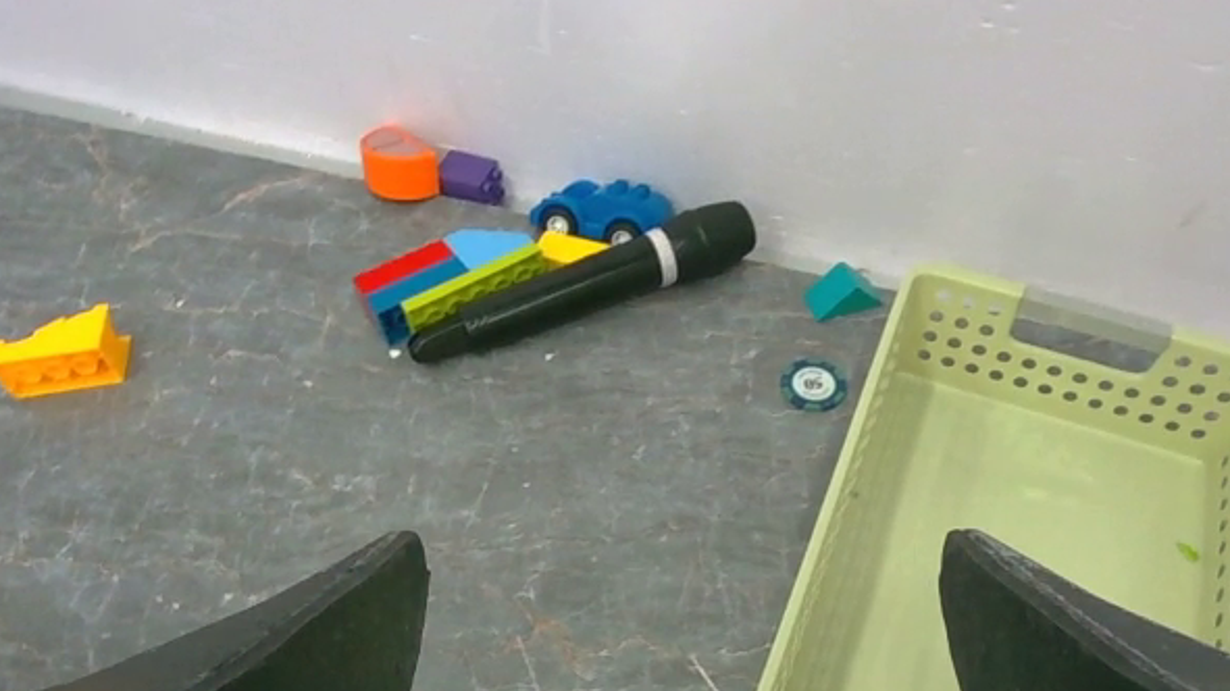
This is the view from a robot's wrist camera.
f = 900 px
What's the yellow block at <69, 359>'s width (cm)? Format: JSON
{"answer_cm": 4.0}
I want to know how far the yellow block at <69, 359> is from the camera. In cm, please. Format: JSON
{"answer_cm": 53.2}
